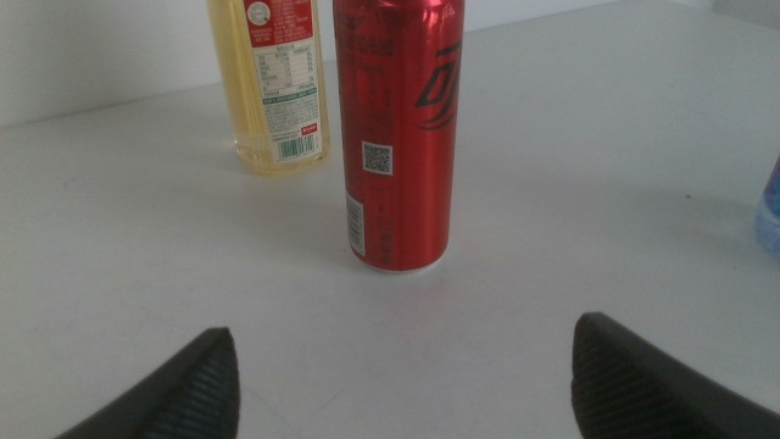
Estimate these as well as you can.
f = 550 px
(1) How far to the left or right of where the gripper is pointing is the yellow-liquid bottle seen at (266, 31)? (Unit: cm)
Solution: left: 7.4 centimeters
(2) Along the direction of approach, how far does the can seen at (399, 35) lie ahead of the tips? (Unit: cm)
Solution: 12.7 centimeters
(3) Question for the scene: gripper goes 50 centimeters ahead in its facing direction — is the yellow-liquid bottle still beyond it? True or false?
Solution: false
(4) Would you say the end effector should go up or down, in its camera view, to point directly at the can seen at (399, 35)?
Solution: up
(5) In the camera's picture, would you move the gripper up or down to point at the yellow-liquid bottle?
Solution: up
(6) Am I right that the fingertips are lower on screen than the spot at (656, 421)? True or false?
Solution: false
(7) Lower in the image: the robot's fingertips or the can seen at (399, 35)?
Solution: the robot's fingertips
